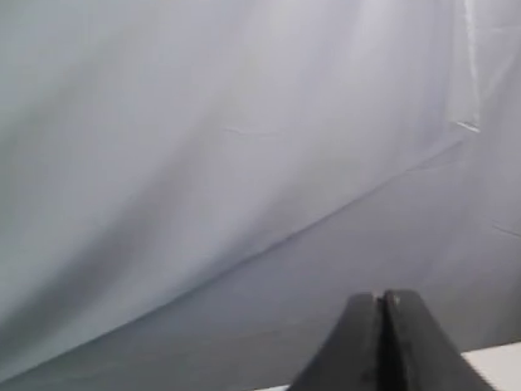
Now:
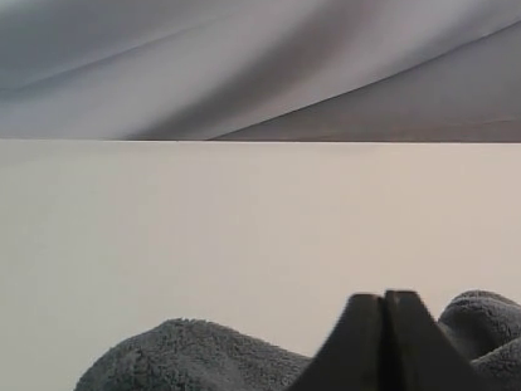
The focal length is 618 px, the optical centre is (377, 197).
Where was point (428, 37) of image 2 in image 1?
[206, 259]
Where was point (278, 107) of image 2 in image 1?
[47, 351]
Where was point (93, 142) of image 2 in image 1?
out of view
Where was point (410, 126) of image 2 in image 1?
[199, 344]
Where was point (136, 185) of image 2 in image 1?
out of view
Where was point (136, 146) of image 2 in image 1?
out of view
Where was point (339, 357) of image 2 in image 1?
on the gripper
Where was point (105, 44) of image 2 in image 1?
out of view
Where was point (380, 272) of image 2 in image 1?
out of view
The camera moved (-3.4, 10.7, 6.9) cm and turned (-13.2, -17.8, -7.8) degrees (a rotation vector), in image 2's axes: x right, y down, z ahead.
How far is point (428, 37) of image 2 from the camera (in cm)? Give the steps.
Same point in image 1: (206, 259)
Lens distortion: small
Without the rotation = (206, 259) rotated by (13.2, 17.8, 7.8) degrees = (405, 105)
Disparity in y = 105 - 37 = 68 px
Pixels from centre = 105 - 197 = -92 px
Depth = (focal length * move down - pixels from centre * move ahead) / disparity = (618 * 10.7 - (-92) * 6.9) / 68 = (6612.6 - (-634.8)) / 68 = 7247.4 / 68 = 106.6 cm
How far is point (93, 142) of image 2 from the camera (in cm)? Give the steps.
Same point in image 1: out of view, so can't triangulate
Depth: about 71.4 cm
